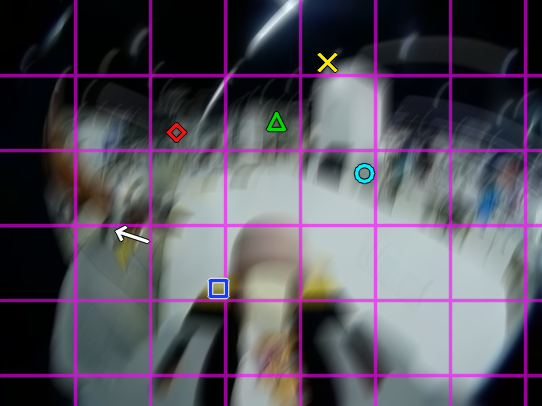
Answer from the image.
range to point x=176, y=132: 6.3 meters.
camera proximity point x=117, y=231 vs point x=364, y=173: Point x=117, y=231.
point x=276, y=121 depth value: 6.2 meters.
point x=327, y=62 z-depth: 2.5 meters.
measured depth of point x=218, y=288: 0.1 meters.
